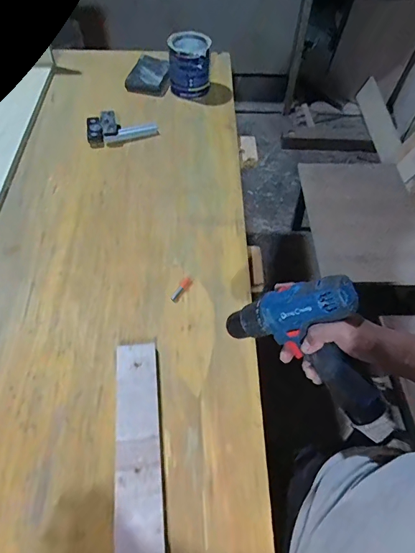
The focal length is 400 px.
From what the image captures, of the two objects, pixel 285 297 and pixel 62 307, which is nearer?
pixel 285 297

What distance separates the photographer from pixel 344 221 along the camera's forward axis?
1.419 metres

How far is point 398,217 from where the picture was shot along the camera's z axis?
143.7 cm

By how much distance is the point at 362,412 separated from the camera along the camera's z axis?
1.532 ft

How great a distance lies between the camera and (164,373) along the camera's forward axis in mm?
629

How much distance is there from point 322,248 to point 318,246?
0.54 inches

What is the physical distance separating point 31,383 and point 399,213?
1.333m

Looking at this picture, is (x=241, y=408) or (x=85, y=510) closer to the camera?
(x=85, y=510)

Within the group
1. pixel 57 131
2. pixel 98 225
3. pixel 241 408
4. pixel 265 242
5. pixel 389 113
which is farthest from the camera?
pixel 389 113

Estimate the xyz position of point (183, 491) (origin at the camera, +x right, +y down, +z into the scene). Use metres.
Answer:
(-0.032, 0.287, 0.533)

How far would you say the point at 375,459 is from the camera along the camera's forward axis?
1.584ft

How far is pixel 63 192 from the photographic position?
86.8 centimetres

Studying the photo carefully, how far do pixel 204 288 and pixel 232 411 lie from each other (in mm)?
226

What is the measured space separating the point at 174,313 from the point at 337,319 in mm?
321

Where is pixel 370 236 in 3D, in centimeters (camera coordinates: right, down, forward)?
(57.0, -13.9, 139.4)

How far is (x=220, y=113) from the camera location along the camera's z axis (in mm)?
1021

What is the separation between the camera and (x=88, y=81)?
3.677 ft

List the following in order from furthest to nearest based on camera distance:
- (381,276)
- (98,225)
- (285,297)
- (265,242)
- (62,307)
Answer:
(265,242) → (381,276) → (98,225) → (62,307) → (285,297)

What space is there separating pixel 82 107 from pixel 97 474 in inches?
35.37

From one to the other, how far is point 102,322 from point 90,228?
21.8cm

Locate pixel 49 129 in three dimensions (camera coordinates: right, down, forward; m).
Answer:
(-0.396, -0.369, 1.004)

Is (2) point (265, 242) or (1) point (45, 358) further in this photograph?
(2) point (265, 242)

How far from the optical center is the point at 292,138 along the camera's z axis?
7.286 ft
